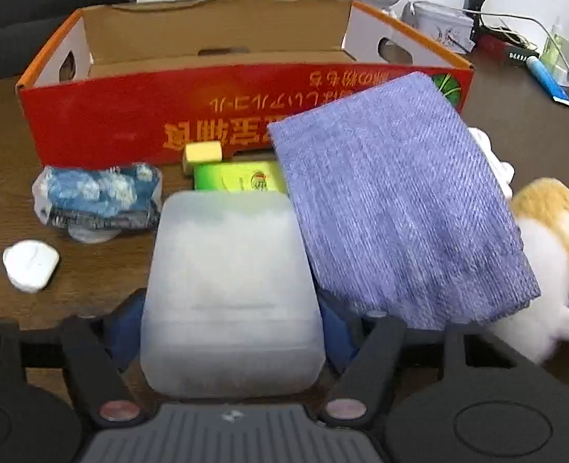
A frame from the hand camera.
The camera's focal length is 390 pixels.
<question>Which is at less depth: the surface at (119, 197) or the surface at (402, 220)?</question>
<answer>The surface at (402, 220)</answer>
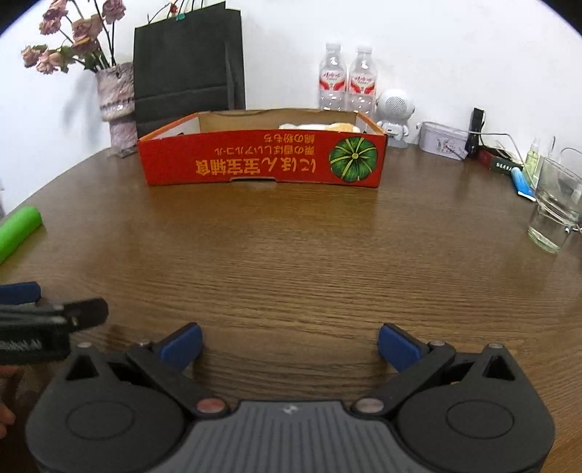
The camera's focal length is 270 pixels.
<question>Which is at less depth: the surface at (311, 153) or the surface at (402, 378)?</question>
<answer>The surface at (402, 378)</answer>
